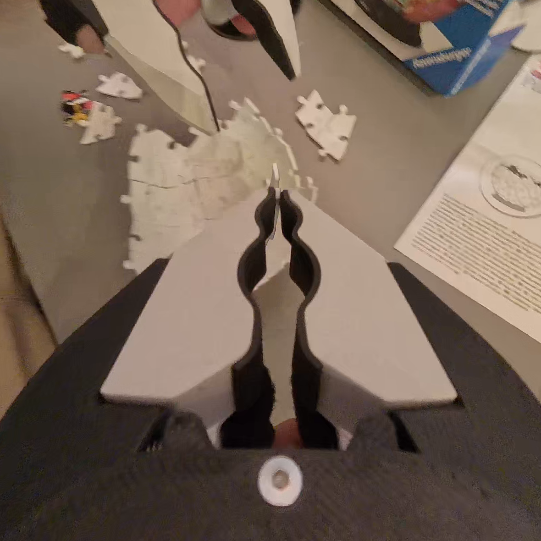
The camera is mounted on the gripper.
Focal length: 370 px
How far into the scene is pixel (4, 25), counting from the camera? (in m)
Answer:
0.344 m
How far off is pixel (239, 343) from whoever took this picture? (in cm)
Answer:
7.6 cm
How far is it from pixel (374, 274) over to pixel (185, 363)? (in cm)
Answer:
4.9 cm
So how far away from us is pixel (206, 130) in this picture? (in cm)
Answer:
16.3 cm
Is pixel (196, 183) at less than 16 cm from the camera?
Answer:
no
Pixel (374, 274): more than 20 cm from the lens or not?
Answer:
no
